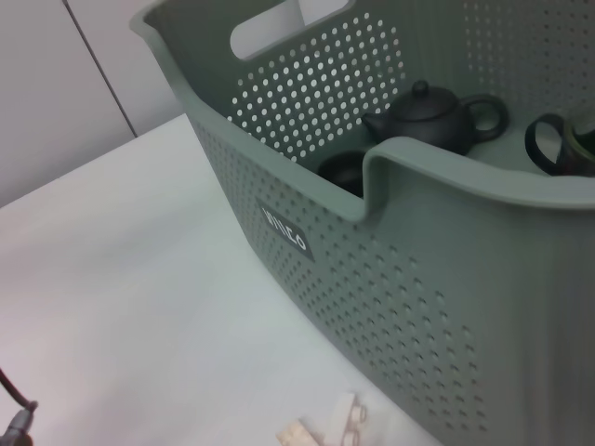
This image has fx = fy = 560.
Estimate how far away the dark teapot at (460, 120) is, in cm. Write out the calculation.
Physical size ~ 10.2 cm
Opposite edges: (388, 110), (507, 127)
Apparent size = sqrt((507 - 388)**2 + (127 - 110)**2) = 120 px
Depth = focal length * physical size / apparent size = 560 * 10.2 / 120 = 47.6 cm
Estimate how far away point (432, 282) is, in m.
0.18
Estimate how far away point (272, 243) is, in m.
0.33
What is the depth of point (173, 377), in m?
0.38
